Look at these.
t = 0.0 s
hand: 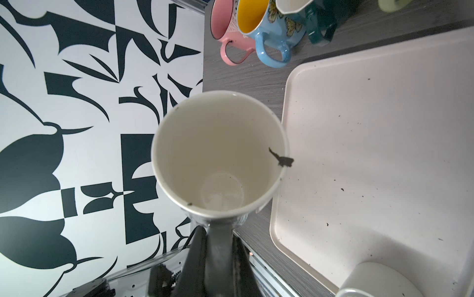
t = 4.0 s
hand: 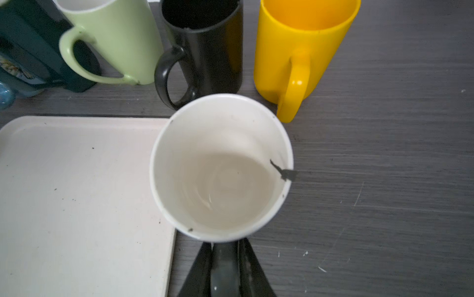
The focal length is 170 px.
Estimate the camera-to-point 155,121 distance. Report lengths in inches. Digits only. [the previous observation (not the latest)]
25.9
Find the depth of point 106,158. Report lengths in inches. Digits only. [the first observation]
23.1
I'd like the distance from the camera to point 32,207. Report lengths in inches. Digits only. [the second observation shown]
7.8
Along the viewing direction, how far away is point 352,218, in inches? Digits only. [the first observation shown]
10.9
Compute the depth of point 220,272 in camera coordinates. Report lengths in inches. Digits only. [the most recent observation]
3.0
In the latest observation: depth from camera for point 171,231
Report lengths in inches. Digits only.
6.9
